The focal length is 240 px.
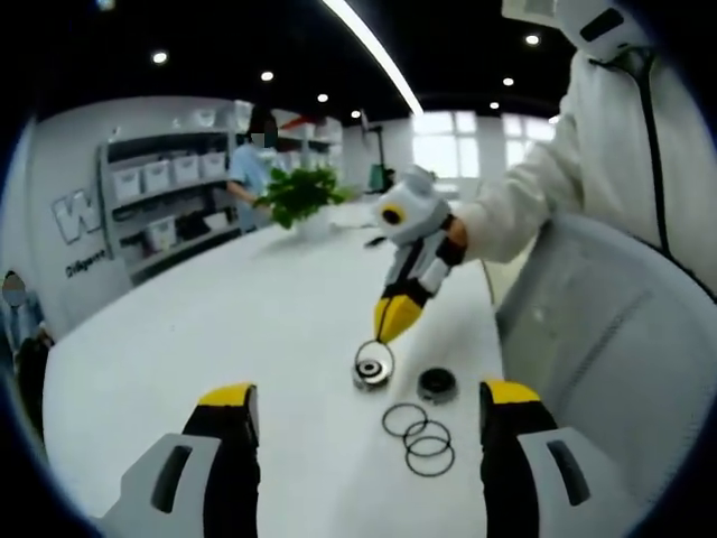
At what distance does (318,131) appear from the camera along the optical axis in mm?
3608

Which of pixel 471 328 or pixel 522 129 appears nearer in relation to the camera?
pixel 471 328

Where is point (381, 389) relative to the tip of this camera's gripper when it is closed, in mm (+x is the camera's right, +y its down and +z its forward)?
(16, 70, 128)

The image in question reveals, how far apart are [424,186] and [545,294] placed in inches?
8.62

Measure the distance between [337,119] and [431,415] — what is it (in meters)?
5.39

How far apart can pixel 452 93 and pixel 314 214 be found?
435.0cm

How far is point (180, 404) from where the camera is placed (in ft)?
0.68

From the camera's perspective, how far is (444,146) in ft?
13.93

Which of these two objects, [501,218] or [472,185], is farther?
[472,185]

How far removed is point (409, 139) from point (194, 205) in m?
4.29

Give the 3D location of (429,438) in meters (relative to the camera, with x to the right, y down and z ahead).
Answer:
(0.061, 0.153, 0.177)

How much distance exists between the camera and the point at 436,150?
4.33 metres

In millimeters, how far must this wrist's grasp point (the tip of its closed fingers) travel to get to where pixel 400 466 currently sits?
117

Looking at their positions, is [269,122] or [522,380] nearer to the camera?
[522,380]

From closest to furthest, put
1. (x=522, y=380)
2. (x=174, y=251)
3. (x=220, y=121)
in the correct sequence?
(x=522, y=380), (x=174, y=251), (x=220, y=121)

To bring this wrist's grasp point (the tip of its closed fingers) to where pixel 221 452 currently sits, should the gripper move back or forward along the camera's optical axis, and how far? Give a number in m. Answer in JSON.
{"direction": "back", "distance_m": 0.068}

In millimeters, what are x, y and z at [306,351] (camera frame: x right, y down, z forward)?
(-81, 108, 315)

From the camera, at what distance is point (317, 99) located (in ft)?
11.88

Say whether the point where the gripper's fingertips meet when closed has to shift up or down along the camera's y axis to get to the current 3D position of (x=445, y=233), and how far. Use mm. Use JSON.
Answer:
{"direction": "up", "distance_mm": 102}

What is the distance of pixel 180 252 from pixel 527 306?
9.000 feet

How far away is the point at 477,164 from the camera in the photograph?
13.476ft

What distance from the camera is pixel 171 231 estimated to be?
165.2 cm

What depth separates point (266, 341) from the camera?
34.0 cm

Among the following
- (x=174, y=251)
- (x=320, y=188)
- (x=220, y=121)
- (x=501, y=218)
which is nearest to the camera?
(x=501, y=218)

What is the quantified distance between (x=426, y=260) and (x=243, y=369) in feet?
0.90

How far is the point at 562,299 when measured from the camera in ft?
0.70

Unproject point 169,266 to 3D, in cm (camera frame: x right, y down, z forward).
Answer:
(-200.7, -8.2, 185.3)
